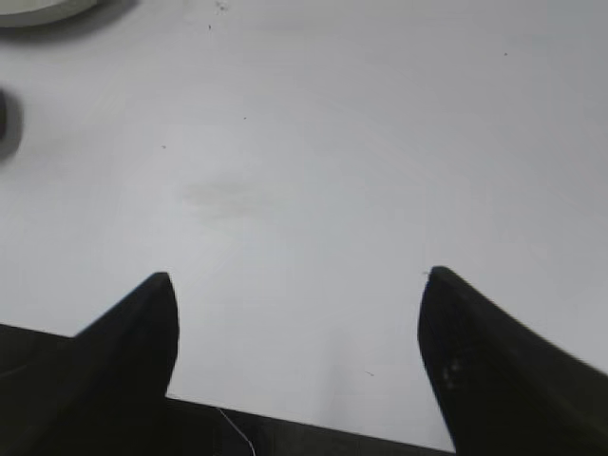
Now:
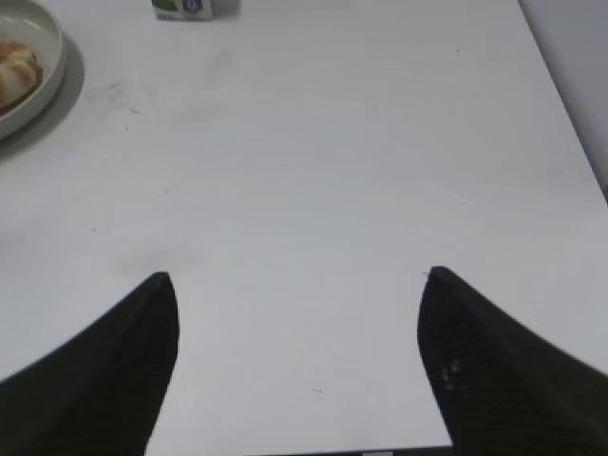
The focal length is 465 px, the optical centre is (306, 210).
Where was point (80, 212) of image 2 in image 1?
[130, 79]
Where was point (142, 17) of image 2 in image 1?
out of view
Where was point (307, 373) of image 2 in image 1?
[358, 317]
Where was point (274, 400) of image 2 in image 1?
[319, 337]
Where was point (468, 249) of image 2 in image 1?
[573, 212]
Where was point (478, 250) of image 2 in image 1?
[584, 215]
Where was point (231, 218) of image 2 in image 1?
[300, 120]
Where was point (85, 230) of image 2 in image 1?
[135, 103]
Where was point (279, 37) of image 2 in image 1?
out of view
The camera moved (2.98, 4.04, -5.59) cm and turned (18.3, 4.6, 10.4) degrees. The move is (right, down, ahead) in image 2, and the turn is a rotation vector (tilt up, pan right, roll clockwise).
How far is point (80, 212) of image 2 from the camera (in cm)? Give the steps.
In image 1: (130, 79)
Lens distortion: small
With the camera's turn undone = (130, 79) rotated by (-18.3, -4.6, -10.4) degrees = (84, 266)
Parallax in y = 266 − 212 = 54 px
Pixels from centre = 266 − 210 = 56 px
Depth = (focal length × move down − pixels from centre × move ahead) / parallax = (465 × 4.04 − 56 × (-5.59)) / 54 = (1878.6 − (-313.04)) / 54 = 2191.64 / 54 = 40.6 cm
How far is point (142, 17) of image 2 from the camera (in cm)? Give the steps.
In image 1: out of view, so can't triangulate
Depth ≈ 54.8 cm
